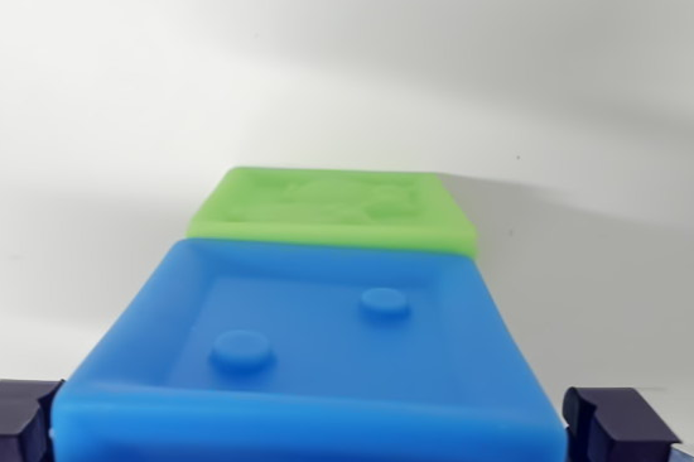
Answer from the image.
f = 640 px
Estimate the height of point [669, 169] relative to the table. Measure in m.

0.000

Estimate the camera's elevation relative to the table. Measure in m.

0.162

